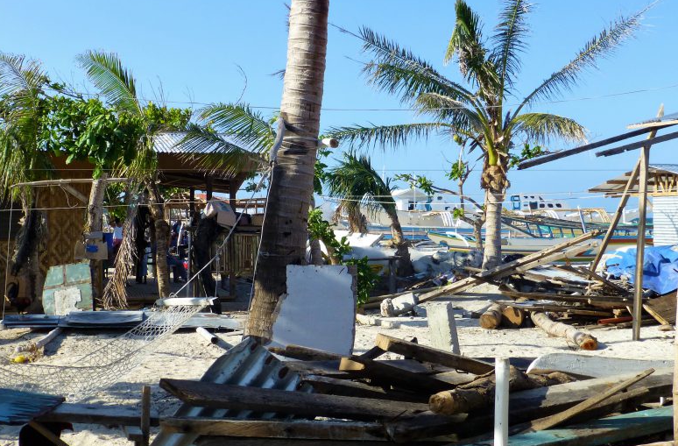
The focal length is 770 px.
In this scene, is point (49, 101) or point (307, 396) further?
point (49, 101)

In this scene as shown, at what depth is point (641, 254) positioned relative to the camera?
9.86 m

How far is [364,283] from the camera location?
610 inches

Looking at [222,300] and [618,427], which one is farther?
[222,300]

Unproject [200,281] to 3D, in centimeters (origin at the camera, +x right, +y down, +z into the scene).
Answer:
(-271, 115, 1494)

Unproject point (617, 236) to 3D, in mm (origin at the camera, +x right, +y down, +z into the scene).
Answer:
(13639, 639, 38203)

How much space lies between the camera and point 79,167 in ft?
51.4

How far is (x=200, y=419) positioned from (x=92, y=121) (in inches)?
417

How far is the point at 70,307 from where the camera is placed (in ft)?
43.8

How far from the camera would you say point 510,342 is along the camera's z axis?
11.6 m

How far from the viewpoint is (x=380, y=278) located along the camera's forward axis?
18608mm

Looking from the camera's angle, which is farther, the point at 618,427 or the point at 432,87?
the point at 432,87

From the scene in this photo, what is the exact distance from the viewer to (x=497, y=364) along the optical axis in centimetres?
320

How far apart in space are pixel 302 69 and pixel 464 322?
706cm

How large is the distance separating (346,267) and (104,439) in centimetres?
299

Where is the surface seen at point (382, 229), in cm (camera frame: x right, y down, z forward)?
(299, 42, 5336)

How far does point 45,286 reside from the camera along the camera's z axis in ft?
44.0

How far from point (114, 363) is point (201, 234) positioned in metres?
9.30

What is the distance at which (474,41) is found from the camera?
57.1 feet

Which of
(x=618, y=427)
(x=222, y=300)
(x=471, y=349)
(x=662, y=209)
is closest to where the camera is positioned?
(x=618, y=427)

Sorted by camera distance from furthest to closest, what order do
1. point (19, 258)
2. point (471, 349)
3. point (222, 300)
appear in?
point (222, 300), point (19, 258), point (471, 349)

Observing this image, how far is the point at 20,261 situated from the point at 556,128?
11672mm

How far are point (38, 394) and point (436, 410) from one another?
2.44 metres
